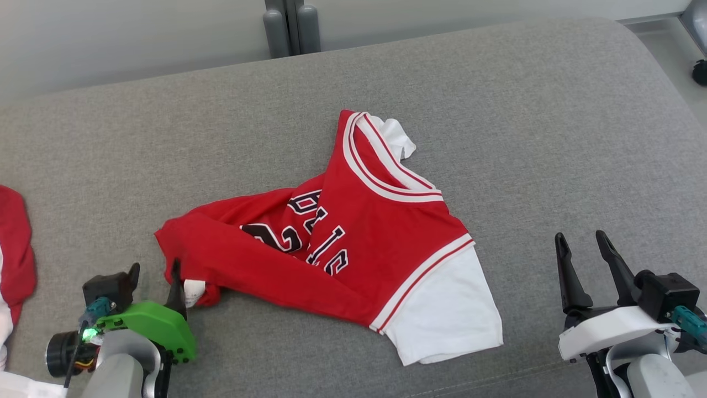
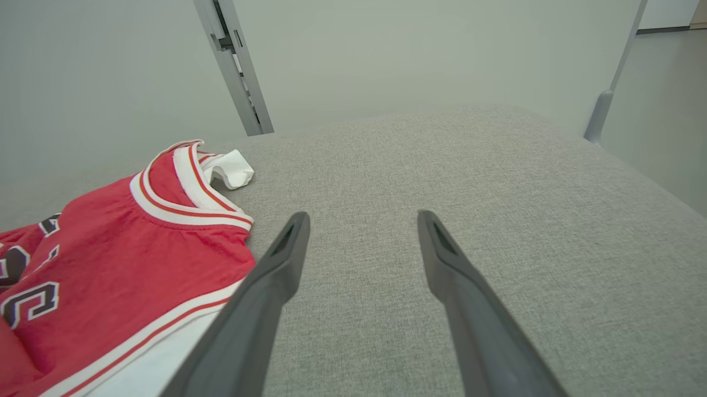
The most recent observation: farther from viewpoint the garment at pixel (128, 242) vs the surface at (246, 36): surface at (246, 36)
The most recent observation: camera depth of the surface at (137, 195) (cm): 24.5
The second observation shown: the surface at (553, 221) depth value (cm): 22.0
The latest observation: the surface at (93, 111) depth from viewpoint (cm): 68.3
